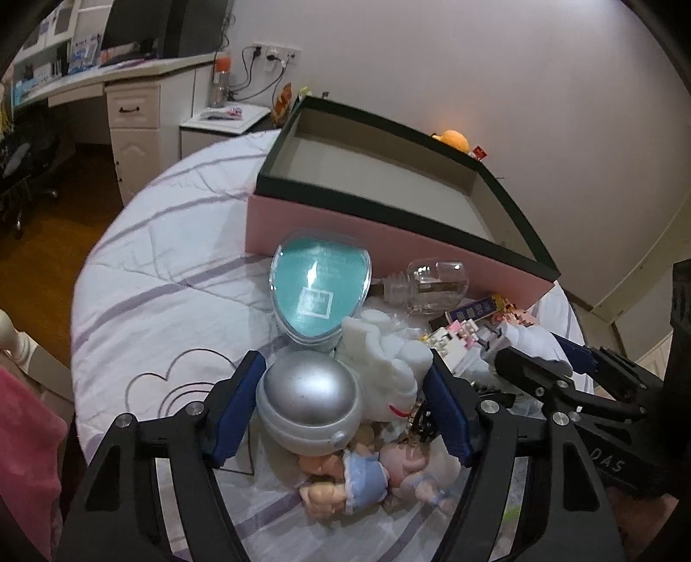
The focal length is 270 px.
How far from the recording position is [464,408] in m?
0.071

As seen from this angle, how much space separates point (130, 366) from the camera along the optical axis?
100mm

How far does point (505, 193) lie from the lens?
28.9 centimetres

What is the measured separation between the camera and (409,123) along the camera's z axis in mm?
1131

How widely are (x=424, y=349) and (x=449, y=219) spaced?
0.238 metres

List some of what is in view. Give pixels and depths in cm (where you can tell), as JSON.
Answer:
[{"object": "small doll", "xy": [359, 476], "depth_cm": 8.3}, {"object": "silver dome", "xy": [308, 398], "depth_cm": 8.7}, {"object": "teal case", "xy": [319, 290], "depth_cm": 13.6}, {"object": "desk", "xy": [129, 108]}]

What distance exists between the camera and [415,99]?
1.028m

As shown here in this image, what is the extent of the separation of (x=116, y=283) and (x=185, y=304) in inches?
2.07

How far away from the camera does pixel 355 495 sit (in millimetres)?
78

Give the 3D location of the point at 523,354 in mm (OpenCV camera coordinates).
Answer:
(105, 39, 121)

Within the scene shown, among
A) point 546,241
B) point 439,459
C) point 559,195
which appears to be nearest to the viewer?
point 439,459

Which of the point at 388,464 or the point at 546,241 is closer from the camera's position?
the point at 388,464

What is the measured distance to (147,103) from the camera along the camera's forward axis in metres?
0.602

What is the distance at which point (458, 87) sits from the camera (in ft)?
3.073

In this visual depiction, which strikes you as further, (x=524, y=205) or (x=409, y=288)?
(x=524, y=205)

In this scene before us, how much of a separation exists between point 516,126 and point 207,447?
1648 millimetres

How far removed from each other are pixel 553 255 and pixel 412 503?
2.307 m

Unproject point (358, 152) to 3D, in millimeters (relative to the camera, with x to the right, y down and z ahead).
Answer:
(25, -175, 323)
